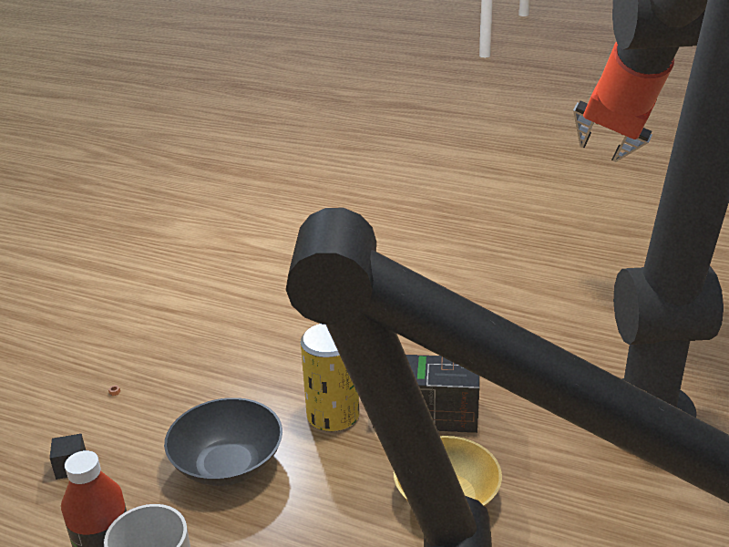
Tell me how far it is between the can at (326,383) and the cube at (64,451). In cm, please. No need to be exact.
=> 31 cm.
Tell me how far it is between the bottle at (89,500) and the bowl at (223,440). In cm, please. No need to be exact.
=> 26 cm.
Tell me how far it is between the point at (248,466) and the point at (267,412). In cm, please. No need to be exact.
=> 7 cm.
